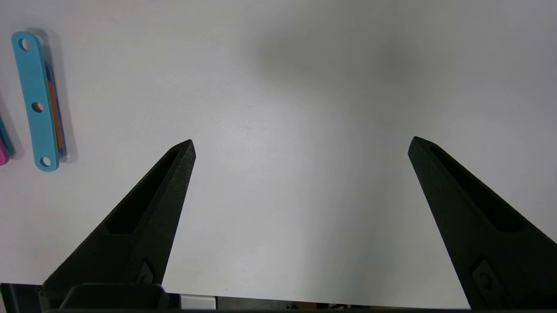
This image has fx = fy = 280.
Q1. Estimate the camera's range to the light-blue strip at (36, 101).
A1. It's 23.7 centimetres away.

Q2. Let me know the depth of the surface at (172, 32).
A2. 23.1 centimetres from the camera.

Q3. what depth is the surface at (523, 57) at
A3. 23.4 centimetres, roughly.

Q4. how about the surface at (414, 208), is it farther than 18 centimetres from the camera
Yes or no?
A4. yes

Q5. distance from camera to the surface at (285, 121)?
A5. 25.4 centimetres from the camera.

Q6. Could you work out the distance between the surface at (521, 189) and the light-blue strip at (36, 101)?
A6. I get 44.6 centimetres.

Q7. Any idea how far the surface at (523, 57) is from the surface at (77, 55)?
A7. Just about 37.3 centimetres.

Q8. Work out how far the surface at (521, 189) is from the camera's viewpoint.
A8. The depth is 27.1 centimetres.

